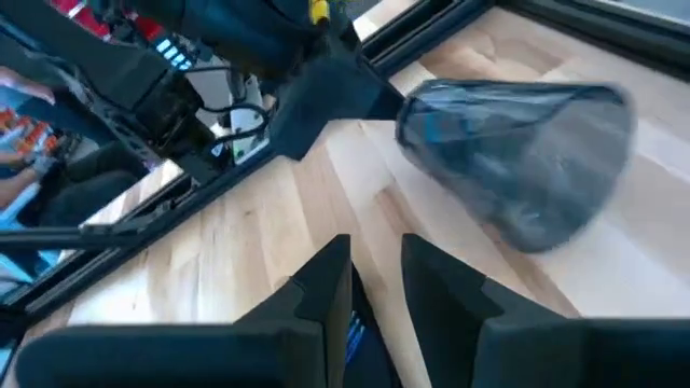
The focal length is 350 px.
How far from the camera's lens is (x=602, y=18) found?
260 mm

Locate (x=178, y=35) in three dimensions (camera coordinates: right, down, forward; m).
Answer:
(-0.090, -0.086, 0.188)

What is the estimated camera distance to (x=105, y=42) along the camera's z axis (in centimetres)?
32.3

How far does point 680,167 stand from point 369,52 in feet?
1.000

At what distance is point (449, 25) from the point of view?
373 millimetres

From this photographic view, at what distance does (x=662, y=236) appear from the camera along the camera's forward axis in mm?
174

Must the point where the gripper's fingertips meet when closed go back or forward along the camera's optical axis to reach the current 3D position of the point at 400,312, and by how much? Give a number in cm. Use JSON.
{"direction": "forward", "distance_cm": 11.2}

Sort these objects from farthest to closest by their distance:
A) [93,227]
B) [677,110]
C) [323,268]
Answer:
1. [93,227]
2. [677,110]
3. [323,268]

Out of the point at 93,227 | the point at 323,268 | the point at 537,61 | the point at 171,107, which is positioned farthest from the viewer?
the point at 93,227

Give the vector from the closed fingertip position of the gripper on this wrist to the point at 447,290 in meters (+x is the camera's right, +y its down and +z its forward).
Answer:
(0.011, 0.001, -0.039)

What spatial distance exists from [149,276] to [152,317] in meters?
0.064

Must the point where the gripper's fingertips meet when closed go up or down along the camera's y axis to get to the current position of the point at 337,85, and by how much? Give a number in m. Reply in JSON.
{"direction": "up", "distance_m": 0.065}

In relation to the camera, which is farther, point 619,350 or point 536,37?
point 536,37

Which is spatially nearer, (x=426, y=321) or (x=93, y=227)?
(x=426, y=321)

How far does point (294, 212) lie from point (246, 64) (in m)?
0.163

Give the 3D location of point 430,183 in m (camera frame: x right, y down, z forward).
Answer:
(0.067, -0.008, 0.269)

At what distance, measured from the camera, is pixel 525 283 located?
7.62 inches

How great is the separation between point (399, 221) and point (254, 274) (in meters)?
0.140

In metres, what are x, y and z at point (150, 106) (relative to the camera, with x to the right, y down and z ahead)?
(-0.186, -0.084, 0.332)

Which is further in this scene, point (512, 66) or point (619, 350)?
point (512, 66)

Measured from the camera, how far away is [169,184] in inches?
18.26

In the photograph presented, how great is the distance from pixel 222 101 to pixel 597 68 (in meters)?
0.373

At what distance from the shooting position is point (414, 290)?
0.297 feet

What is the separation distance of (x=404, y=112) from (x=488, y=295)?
7.02 inches

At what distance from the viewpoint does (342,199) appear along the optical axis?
31.0 cm

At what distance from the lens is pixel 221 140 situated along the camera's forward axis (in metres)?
0.401

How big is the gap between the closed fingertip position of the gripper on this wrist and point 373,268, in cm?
14.6
